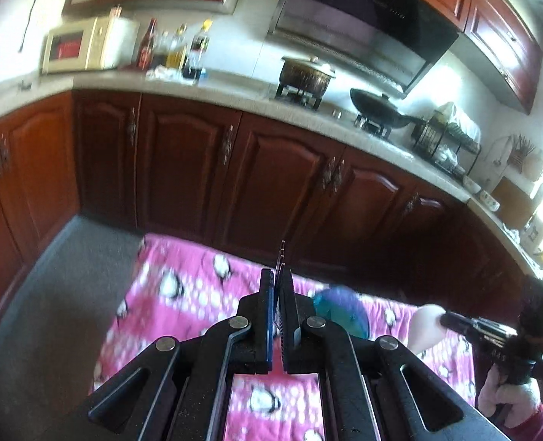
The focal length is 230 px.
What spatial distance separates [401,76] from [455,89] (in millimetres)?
509

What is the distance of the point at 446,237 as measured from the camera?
103.1 centimetres

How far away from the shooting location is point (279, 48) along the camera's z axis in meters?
1.035

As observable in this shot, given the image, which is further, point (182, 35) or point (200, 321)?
point (182, 35)

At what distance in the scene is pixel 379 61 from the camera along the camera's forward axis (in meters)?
0.975

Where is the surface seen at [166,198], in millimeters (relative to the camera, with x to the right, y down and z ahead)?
(-464, -97, 958)

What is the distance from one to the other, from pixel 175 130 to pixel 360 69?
3.389 ft

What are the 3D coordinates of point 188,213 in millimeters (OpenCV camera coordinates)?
(-374, -30, 1008)

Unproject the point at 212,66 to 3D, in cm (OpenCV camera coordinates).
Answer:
(-33.5, -86.8, 108.8)

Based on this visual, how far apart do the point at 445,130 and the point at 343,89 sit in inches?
26.46

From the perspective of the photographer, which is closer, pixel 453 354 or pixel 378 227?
pixel 453 354

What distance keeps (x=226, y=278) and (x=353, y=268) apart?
979mm

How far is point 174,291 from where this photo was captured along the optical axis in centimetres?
37.5

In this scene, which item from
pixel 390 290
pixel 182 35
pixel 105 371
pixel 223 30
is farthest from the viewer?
pixel 390 290

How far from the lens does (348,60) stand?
3.343 ft

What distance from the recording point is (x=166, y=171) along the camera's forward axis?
88.0 cm

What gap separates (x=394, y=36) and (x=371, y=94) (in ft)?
1.415

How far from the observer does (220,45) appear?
3.332 ft

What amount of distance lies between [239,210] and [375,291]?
0.964 m

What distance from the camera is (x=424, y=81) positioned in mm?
1046

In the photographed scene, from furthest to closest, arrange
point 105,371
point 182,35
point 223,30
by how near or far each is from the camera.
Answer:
point 223,30
point 182,35
point 105,371

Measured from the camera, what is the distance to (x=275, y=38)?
99.7cm

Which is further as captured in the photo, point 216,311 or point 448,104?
point 448,104
